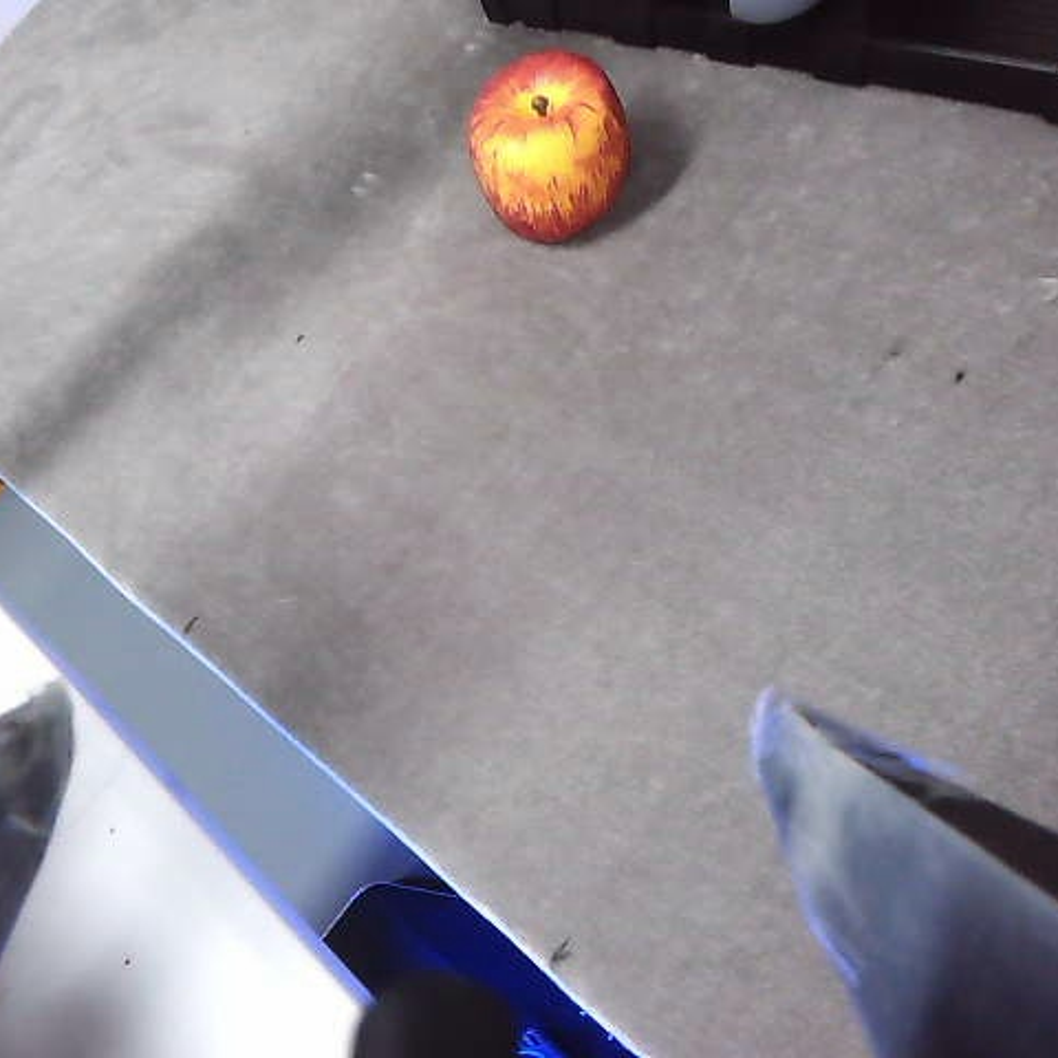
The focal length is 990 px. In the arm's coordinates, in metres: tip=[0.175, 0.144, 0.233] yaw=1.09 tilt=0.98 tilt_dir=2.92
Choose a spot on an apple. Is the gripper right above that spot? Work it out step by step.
Apple: pixel (547, 137)
Where the gripper would land: (665, 968)
Gap right in the image ~ 0.001 m
Gap up in the image ~ 0.306 m
Image right, in the arm's axes = (cos(yaw), sin(yaw)) = (cos(1.09), sin(1.09)) = (0.462, 0.887)
Image up, in the arm's axes = (-sin(yaw), cos(yaw)) = (-0.887, 0.462)
Move = gap right * image right + gap up * image up = 0.001 * (0.462, 0.887) + 0.306 * (-0.887, 0.462) = (-0.271, 0.142) m
Target = tip + move = (0.175, 0.144) + (-0.271, 0.142) = (-0.096, 0.286) m
Length of the move = sqrt((-0.271)**2 + 0.142**2) = 0.306 m
Lined up (within 0.02 m)? 0.306 >= 0.02, so no
